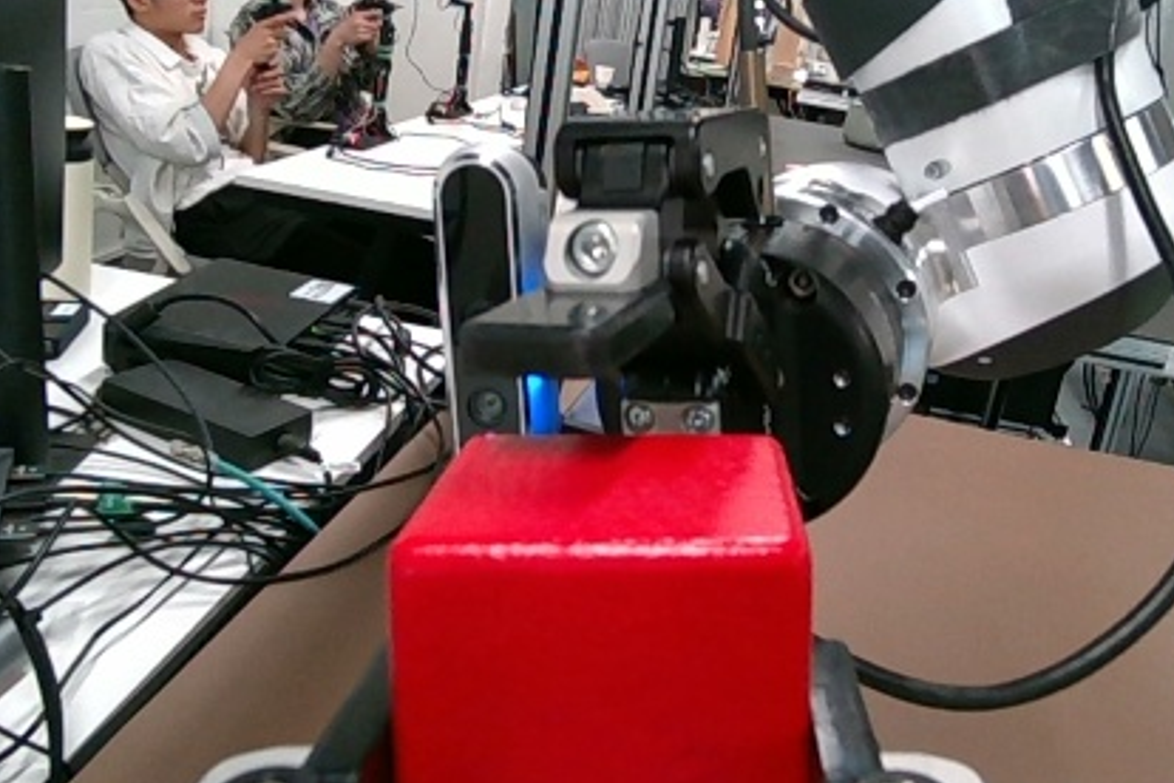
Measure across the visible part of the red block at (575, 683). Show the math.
True span ≈ 4.8 cm
Opposite edges: (392, 683), (806, 683)
Span in the image = 806 − 392 = 414 px
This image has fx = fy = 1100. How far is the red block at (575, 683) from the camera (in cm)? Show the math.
Distance = focal length × true span / span in the image = 1100 × 4.8 / 414 = 12.8 cm
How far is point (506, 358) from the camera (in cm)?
16.5
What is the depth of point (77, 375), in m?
1.09
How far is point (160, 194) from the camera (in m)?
2.40
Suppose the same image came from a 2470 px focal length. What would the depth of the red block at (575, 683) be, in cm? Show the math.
Distance = focal length × true span / span in the image = 2470 × 4.8 / 414 = 28.6 cm
